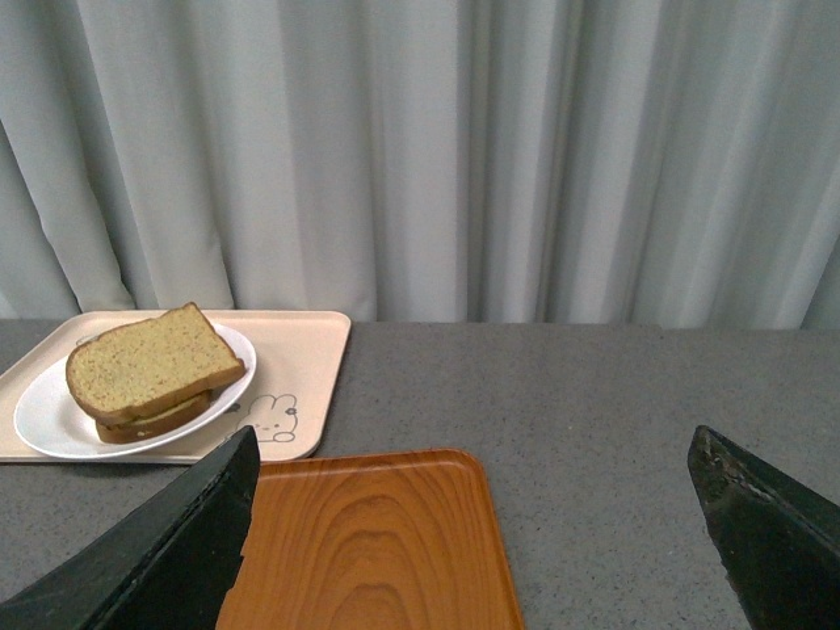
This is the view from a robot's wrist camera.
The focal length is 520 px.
How much reach is still needed along the approach axis to get level with the orange tray @ (x=372, y=541)? Tell me briefly. Roughly 0.189 m.
In its own camera frame, must the tool tip rise or drop to point straight at the orange tray @ (x=372, y=541)? Tell me briefly. Looks like down.
How far left or right should I steer the arm to line up with the orange tray @ (x=372, y=541)? Tell me briefly. Around 0.047 m to the left.
